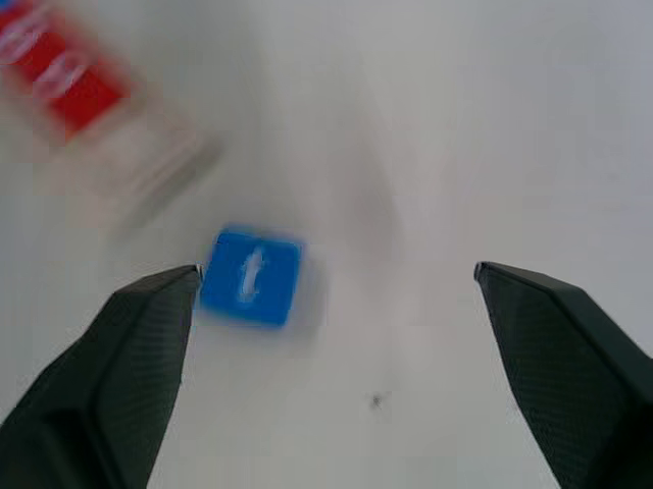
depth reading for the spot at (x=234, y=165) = 18.6 cm
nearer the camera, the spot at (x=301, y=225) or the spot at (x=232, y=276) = the spot at (x=232, y=276)
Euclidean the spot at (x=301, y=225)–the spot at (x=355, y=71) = 9.0 cm
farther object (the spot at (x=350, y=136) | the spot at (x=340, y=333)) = the spot at (x=350, y=136)
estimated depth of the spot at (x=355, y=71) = 20.7 cm
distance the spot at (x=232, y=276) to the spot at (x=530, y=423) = 10.8 cm
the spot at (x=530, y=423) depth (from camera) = 7.9 cm
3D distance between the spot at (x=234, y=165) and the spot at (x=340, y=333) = 9.0 cm
